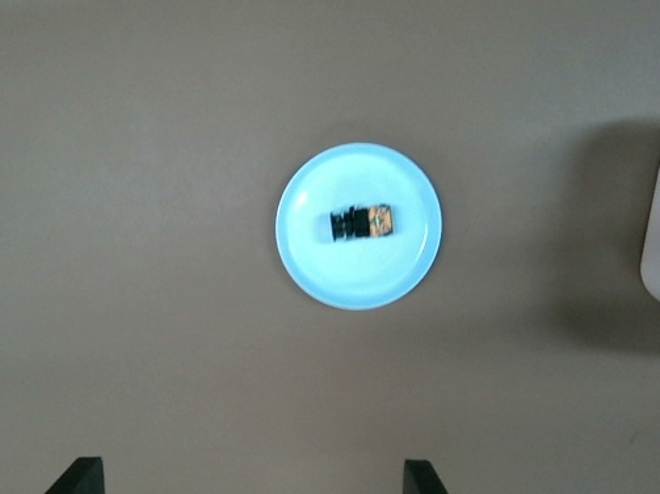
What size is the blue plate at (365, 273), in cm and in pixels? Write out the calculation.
True size ≈ 18.7 cm
Edges: (358, 143), (358, 308)
Size in pixels = 308 - 143 = 165 px
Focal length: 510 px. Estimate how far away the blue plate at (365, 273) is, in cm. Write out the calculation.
Distance = focal length · true size / size in pixels = 510 · 18.7 / 165 = 57.8 cm
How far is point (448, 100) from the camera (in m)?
0.56
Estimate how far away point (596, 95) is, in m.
0.54
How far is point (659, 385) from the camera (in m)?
0.58
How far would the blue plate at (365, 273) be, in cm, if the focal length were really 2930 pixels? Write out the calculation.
Distance = focal length · true size / size in pixels = 2930 · 18.7 / 165 = 332.1 cm
